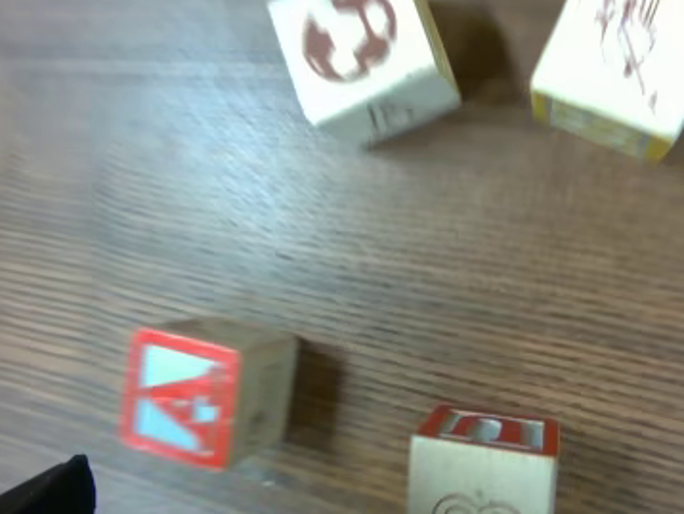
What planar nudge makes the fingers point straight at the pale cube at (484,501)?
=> Right: 1.9 centimetres, down: 2.2 centimetres
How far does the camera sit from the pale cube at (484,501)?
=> ~12.3 centimetres
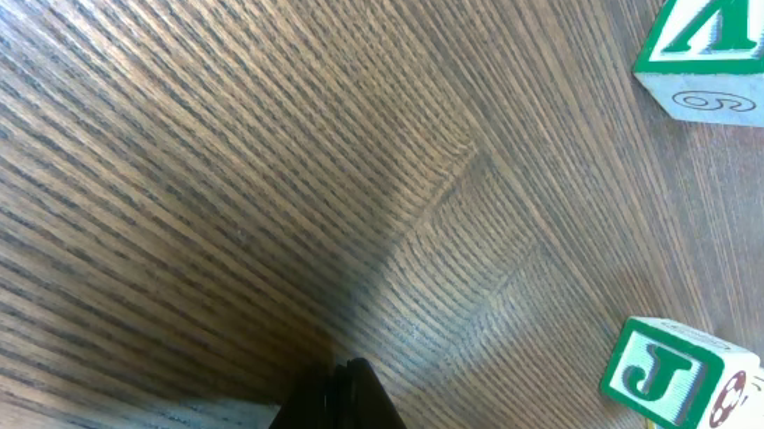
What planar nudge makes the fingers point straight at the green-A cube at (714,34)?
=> Right: 9.1 centimetres, up: 6.6 centimetres
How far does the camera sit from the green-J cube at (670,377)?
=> ~14.5 centimetres
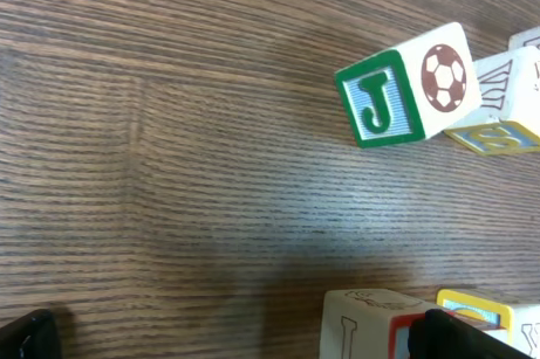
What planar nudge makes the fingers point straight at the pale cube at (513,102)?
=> Right: 10.0 centimetres, up: 4.3 centimetres
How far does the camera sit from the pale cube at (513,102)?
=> ~13.6 centimetres
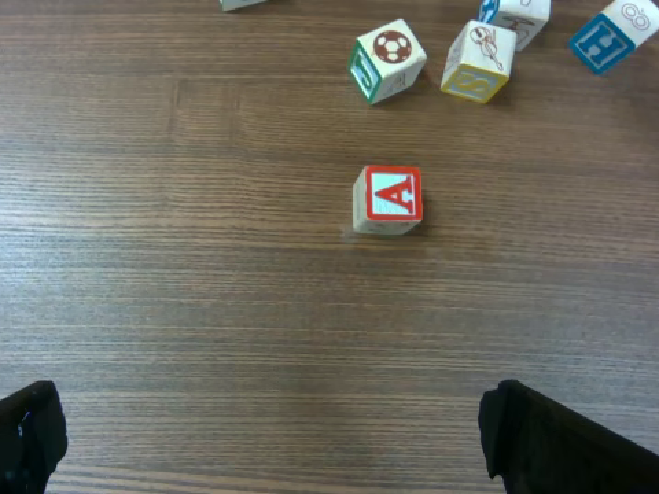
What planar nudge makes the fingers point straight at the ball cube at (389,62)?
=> Right: 6.0 centimetres, up: 5.6 centimetres
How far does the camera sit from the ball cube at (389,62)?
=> ~24.4 centimetres
